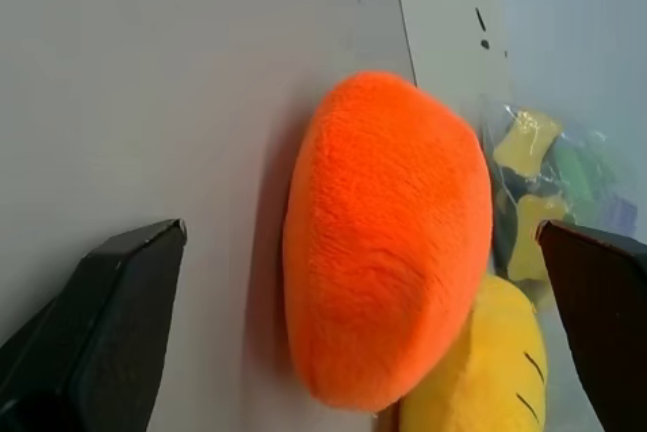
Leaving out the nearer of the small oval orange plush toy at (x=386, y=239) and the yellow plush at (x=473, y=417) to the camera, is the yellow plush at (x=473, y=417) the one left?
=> Yes
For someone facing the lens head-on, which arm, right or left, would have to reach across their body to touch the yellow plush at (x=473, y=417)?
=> Right
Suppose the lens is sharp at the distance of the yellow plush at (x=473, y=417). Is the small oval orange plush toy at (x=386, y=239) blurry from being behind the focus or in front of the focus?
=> In front of the focus
